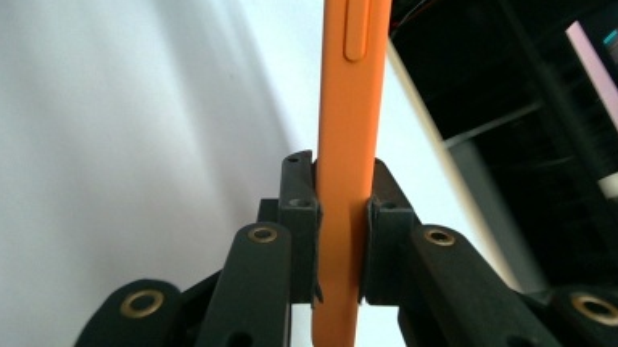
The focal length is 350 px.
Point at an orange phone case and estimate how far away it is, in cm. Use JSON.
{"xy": [353, 122], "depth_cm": 7.3}
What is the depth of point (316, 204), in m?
0.076
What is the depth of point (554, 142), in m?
0.959
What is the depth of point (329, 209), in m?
0.079
